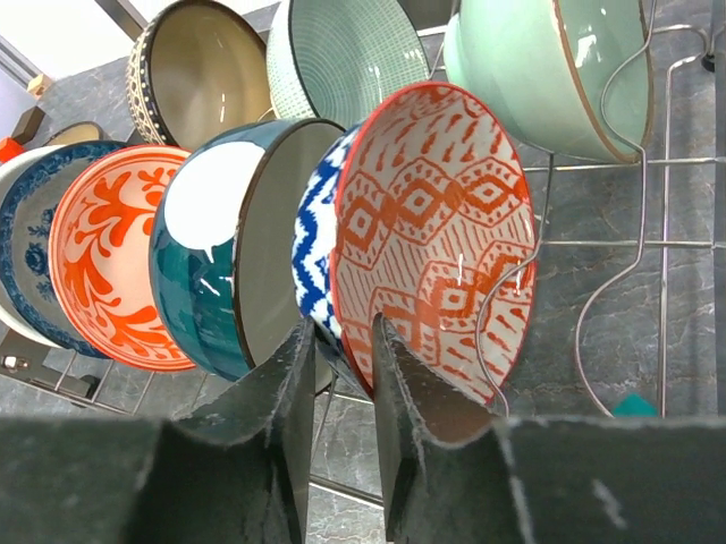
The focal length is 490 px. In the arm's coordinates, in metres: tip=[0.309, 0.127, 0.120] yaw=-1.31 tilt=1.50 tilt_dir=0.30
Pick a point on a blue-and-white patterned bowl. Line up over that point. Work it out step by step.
Blue-and-white patterned bowl: at (314, 231)
Going straight down, the gripper lands at: (345, 328)
Offset right in the picture ≈ 0.006 m (measured parallel to the ground, though from here the point appears left of the landing spot)
Offset up in the picture ≈ 0.013 m
Picture right, in the arm's axes = (cos(yaw), sin(yaw)) = (cos(-1.31), sin(-1.31)) = (0.258, -0.966)
Picture up, in the arm's axes = (-sin(yaw), cos(yaw)) = (0.966, 0.258)
Move = offset right × picture right + offset up × picture up = 0.006 × (0.258, -0.966) + 0.013 × (0.966, 0.258) = (0.014, -0.002) m
Target = tip + move = (0.309, 0.127) + (0.014, -0.002) = (0.323, 0.125) m
Distance to move = √(0.014² + (-0.002)²) = 0.014 m
Already lined up (within 0.02 m)? 0.014 < 0.02, so yes
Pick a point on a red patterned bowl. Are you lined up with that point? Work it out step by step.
Red patterned bowl: at (100, 235)
Going straight down, the gripper lands at: (345, 328)
Offset right in the picture ≈ -0.132 m
Offset up in the picture ≈ 0.080 m
Picture right, in the arm's axes = (cos(yaw), sin(yaw)) = (cos(-1.31), sin(-1.31)) = (0.258, -0.966)
Picture up, in the arm's axes = (-sin(yaw), cos(yaw)) = (0.966, 0.258)
Move = offset right × picture right + offset up × picture up = -0.132 × (0.258, -0.966) + 0.080 × (0.966, 0.258) = (0.043, 0.148) m
Target = tip + move = (0.309, 0.127) + (0.043, 0.148) = (0.352, 0.275) m
Distance to move = √(0.043² + 0.148²) = 0.154 m
Lined up (within 0.02 m)? 0.154 ≥ 0.02, so no
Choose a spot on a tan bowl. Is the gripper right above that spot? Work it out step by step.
Tan bowl: at (197, 59)
Going straight down, the gripper lands at: (345, 328)
Offset right in the picture ≈ -0.103 m
Offset up in the picture ≈ 0.212 m
Picture right, in the arm's axes = (cos(yaw), sin(yaw)) = (cos(-1.31), sin(-1.31)) = (0.258, -0.966)
Picture up, in the arm's axes = (-sin(yaw), cos(yaw)) = (0.966, 0.258)
Move = offset right × picture right + offset up × picture up = -0.103 × (0.258, -0.966) + 0.212 × (0.966, 0.258) = (0.178, 0.154) m
Target = tip + move = (0.309, 0.127) + (0.178, 0.154) = (0.487, 0.281) m
Distance to move = √(0.178² + 0.154²) = 0.235 m
Lined up (within 0.02 m)? 0.235 ≥ 0.02, so no
